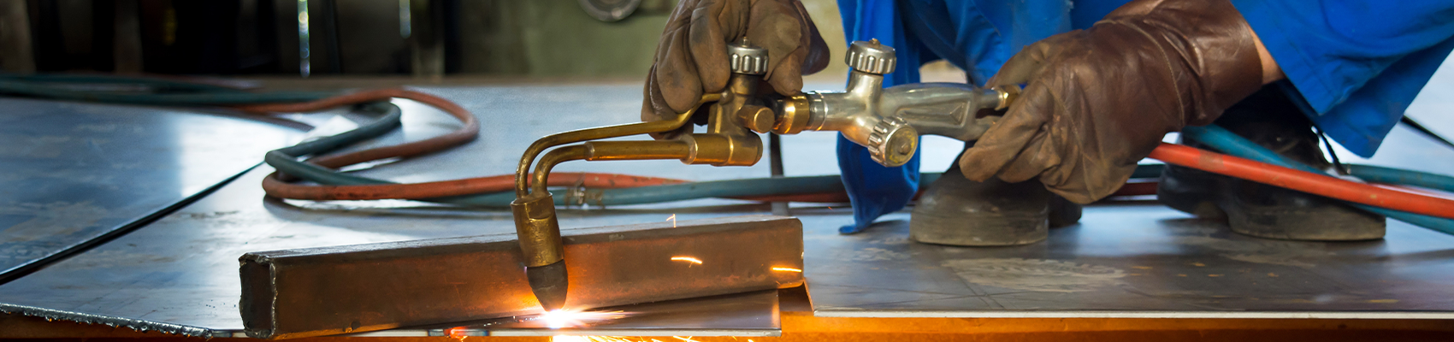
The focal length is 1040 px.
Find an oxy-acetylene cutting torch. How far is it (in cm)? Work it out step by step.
Pixel: (741, 140)
Edges: (511, 205), (1017, 87)
Size in pixels = sqrt((1017 - 511)^2 + (205 - 87)^2) = 520 px
Physical size: about 32.3 cm
Depth = focal length * physical size / size in pixels = 1040 * 32.3 / 520 = 64.6 cm
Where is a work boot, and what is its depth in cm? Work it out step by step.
Pixel: (1267, 198)
Edges: (1182, 143), (1383, 224)
Size in pixels = sqrt((1383 - 1182)^2 + (224 - 143)^2) = 217 px
Physical size: about 18.4 cm
Depth = focal length * physical size / size in pixels = 1040 * 18.4 / 217 = 88.2 cm
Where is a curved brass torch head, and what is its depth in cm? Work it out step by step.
Pixel: (541, 248)
Edges: (531, 194), (554, 309)
Size in pixels = sqrt((554 - 531)^2 + (309 - 194)^2) = 117 px
Physical size: about 6.5 cm
Depth = focal length * physical size / size in pixels = 1040 * 6.5 / 117 = 57.8 cm
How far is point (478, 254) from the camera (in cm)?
60.1
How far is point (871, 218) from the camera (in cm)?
91.6
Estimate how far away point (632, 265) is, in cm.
63.5
